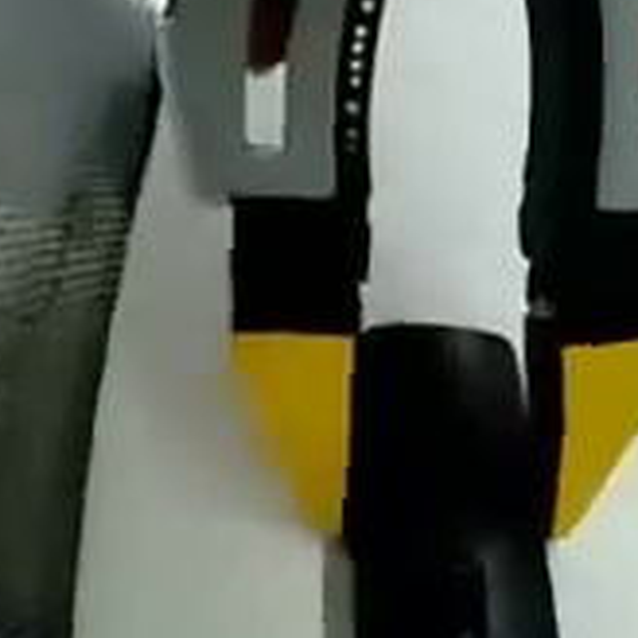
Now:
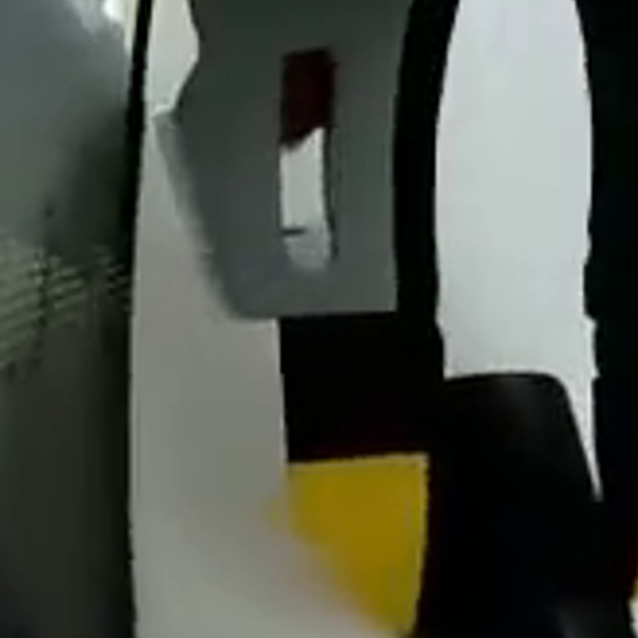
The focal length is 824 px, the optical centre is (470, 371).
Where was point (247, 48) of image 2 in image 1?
out of view
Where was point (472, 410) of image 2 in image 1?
[421, 343]
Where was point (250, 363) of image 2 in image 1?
[228, 286]
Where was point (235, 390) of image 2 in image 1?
[209, 307]
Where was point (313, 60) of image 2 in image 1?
out of view
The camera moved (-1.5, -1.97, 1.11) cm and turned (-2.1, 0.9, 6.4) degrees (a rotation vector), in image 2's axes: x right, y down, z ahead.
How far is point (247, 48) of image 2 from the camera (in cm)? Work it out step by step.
In image 1: out of view, so can't triangulate
Estimated depth ≈ 8.8 cm
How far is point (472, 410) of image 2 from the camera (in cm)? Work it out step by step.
In image 1: (421, 343)
Lens distortion: small
Corrected for the turn = (421, 343) rotated by (2.1, -0.9, -6.4) degrees = (403, 319)
Disparity in y = 319 - 410 = -91 px
Pixels from centre = 319 - 371 = -52 px
Depth = (focal length × move down - pixels from centre × move ahead) / disparity = (824 × (-1.97) - (-52) × 1.11) / (-91) = (-1623.28 - (-57.72)) / (-91) = -1565.56 / (-91) = 17.2 cm
